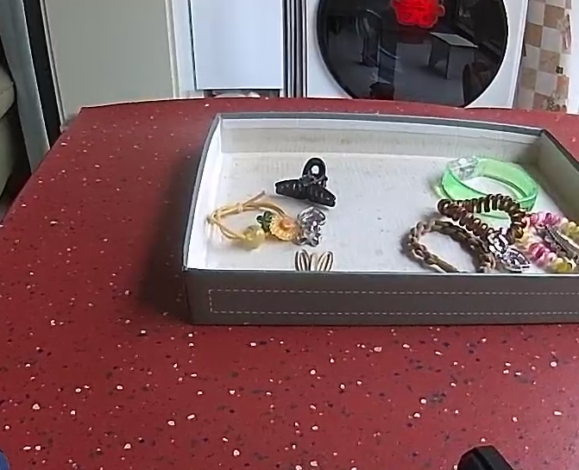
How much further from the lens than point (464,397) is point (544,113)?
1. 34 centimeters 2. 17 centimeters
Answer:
1.
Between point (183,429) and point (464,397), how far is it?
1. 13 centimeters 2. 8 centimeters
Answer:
1.
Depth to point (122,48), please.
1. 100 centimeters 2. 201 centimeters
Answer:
1.
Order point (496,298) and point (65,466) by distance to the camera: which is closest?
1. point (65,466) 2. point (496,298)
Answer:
1.
